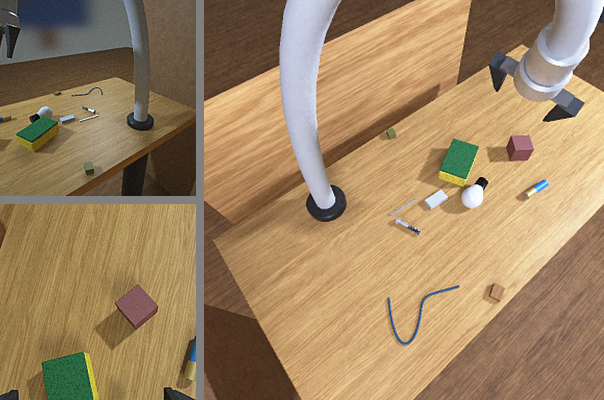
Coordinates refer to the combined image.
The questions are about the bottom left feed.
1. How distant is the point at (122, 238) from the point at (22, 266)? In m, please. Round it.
0.19 m.
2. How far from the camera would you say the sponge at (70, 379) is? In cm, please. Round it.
35 cm.
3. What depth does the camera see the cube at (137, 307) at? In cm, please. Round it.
35 cm.
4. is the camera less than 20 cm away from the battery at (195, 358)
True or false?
False.
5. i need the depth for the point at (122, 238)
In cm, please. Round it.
44 cm.
